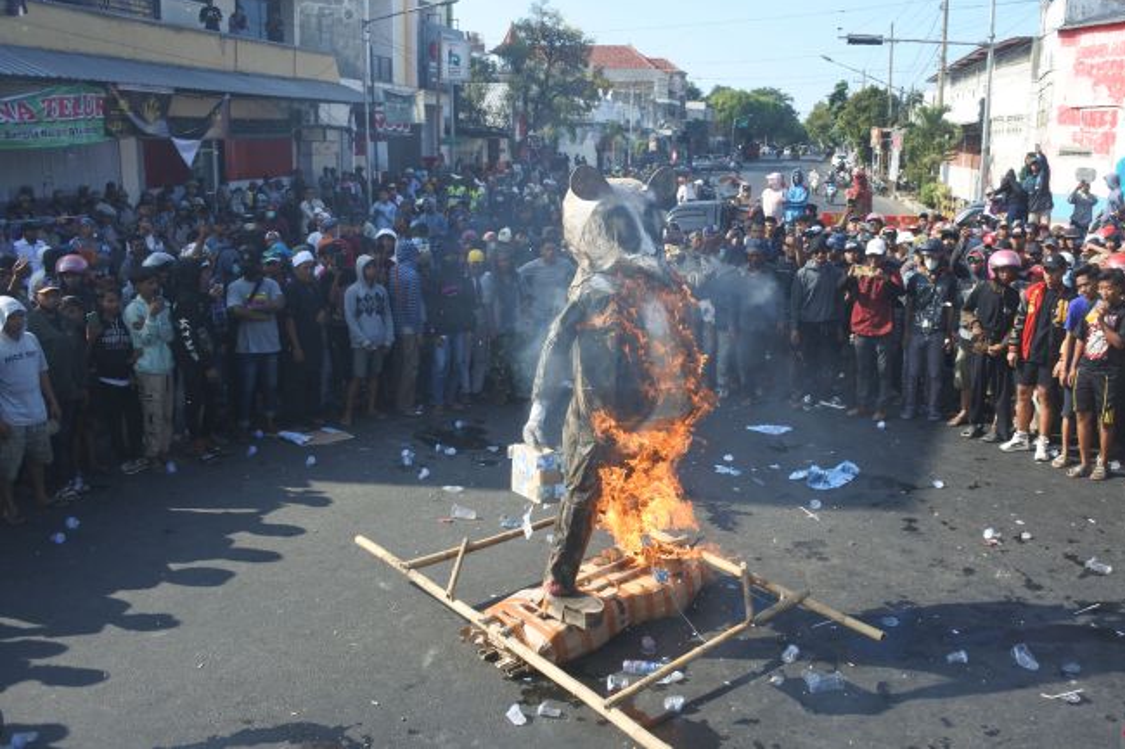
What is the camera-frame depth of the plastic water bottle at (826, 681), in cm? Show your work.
Edge pixels: (804, 683), (844, 678)
Real size across the line of sight ≈ 20.8 cm
Size in the image = √((844 - 804)² + (683 - 678)²) = 40 px
Focal length ≈ 950 px
Distance = focal length × real size / size in the image = 950 × 20.8 / 40 = 494.0 cm
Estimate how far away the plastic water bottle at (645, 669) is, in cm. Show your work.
Edge pixels: (623, 662), (663, 665)
Real size across the line of sight ≈ 21.6 cm
Size in the image = √((663 - 623)² + (665 - 662)²) = 40 px
Distance = focal length × real size / size in the image = 950 × 21.6 / 40 = 513.0 cm
